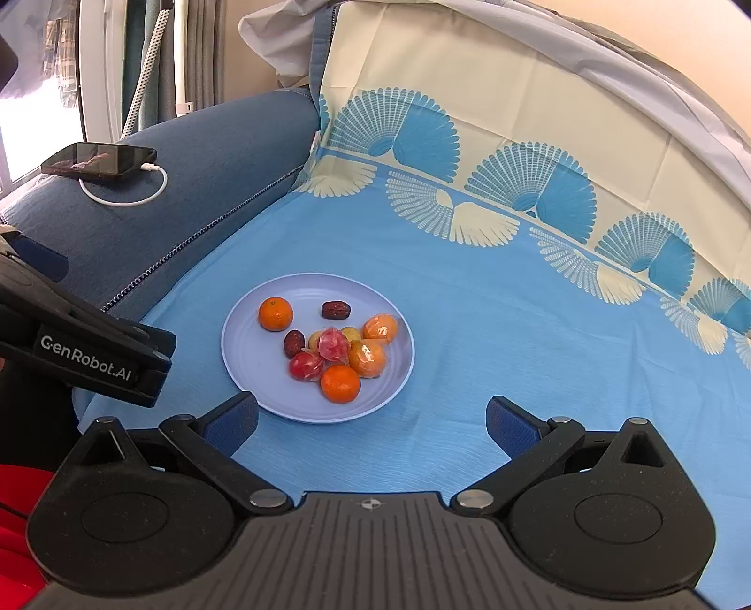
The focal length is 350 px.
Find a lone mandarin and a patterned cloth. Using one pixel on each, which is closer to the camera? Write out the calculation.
Lone mandarin: pixel (276, 313), depth ≈ 37.2 cm
Patterned cloth: pixel (540, 282), depth ≈ 54.1 cm
Depths: 37.2 < 54.1
Answer: lone mandarin
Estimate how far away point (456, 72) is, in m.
0.545
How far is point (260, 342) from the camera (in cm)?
36.5
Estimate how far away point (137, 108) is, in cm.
56.2
